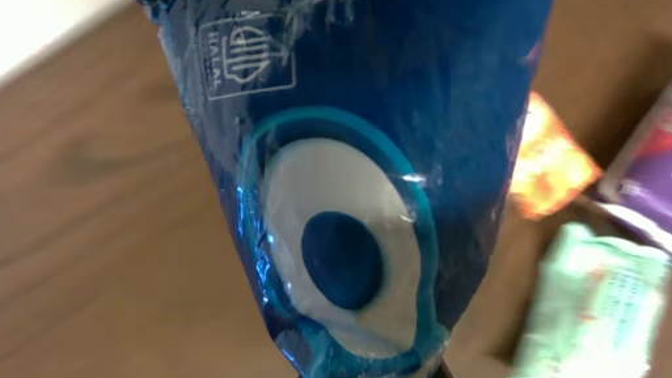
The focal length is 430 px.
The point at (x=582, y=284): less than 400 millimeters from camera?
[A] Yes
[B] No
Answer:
A
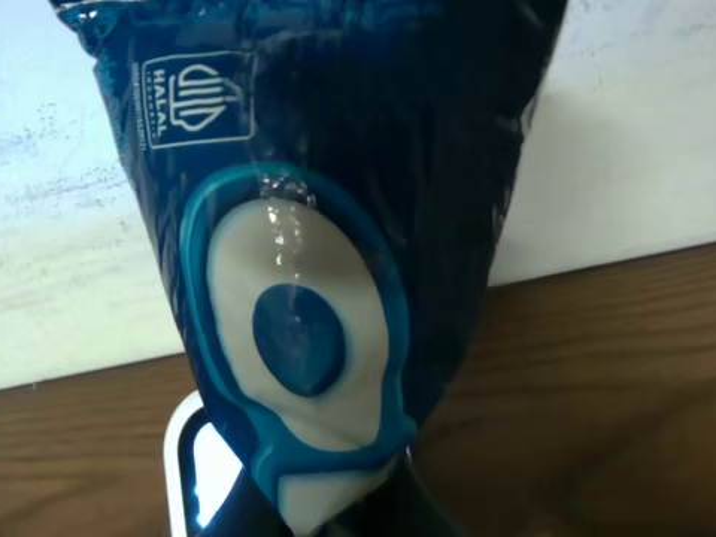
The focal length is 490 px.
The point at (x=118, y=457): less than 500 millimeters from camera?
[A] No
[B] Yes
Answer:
B
